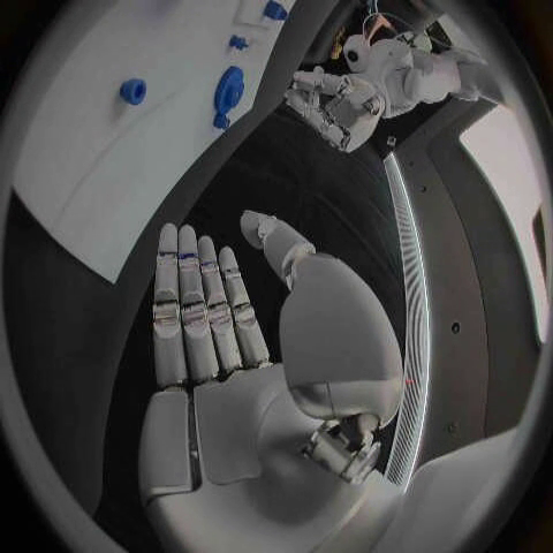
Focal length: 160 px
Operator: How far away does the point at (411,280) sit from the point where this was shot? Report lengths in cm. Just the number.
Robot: 128.8
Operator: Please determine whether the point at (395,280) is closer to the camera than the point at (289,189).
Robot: No.
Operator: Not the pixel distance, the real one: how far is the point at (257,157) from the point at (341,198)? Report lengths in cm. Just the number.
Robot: 66.8
